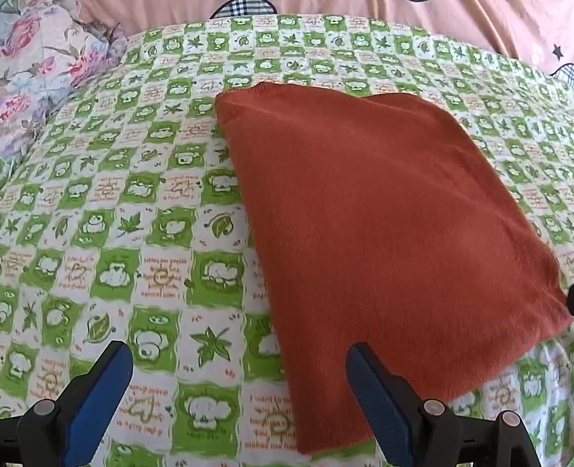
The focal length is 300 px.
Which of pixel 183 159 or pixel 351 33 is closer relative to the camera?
pixel 183 159

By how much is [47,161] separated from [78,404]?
1.258 ft

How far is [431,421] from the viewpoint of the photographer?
64 mm

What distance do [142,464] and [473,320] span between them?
222 millimetres

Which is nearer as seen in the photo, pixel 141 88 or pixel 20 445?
pixel 20 445

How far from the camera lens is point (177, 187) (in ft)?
0.88

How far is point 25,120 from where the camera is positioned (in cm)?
33.4

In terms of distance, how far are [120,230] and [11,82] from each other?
39.8 centimetres

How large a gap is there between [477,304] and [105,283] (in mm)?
269

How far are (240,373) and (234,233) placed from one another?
0.360 feet

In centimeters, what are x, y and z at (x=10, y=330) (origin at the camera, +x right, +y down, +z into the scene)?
(-22.9, 7.8, 16.5)

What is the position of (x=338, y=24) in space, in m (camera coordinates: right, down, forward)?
(0.109, -0.382, 0.455)

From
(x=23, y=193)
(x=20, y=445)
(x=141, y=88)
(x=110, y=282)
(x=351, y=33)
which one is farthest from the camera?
(x=351, y=33)

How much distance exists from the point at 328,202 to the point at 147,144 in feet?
0.73

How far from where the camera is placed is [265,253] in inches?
8.00

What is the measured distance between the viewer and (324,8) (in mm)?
460

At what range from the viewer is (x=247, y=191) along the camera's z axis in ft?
0.77

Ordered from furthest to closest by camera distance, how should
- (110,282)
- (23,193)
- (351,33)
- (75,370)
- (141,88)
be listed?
1. (351,33)
2. (141,88)
3. (23,193)
4. (110,282)
5. (75,370)

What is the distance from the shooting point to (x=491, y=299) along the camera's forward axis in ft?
0.56

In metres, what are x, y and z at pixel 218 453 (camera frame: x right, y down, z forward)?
(-0.035, 0.124, 0.135)

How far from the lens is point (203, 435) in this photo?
142 mm

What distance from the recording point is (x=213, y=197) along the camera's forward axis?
0.26 meters
